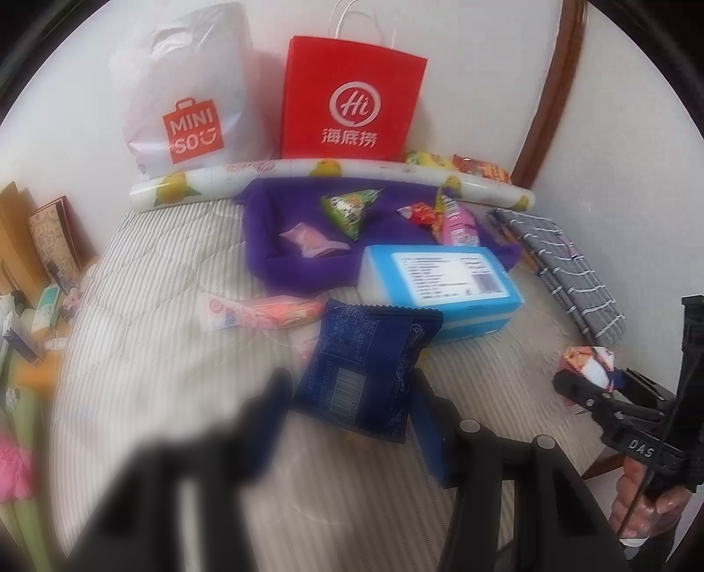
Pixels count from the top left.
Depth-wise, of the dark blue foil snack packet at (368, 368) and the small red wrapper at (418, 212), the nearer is the dark blue foil snack packet.
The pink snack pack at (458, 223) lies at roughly 0.311 m from the camera.
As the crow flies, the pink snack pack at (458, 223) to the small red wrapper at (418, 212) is 0.090 m.
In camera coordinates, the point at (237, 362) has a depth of 0.216 m.
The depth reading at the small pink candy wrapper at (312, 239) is 0.281 m.
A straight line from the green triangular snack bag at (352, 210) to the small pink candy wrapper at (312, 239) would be 0.075 m long.
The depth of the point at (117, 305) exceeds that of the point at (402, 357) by 0.120 m.
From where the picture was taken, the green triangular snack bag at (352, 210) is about 0.321 m away.
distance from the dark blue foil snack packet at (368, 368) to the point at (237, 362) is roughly 0.151 m
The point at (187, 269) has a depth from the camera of 0.277 m.
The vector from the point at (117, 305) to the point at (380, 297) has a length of 0.290 m.
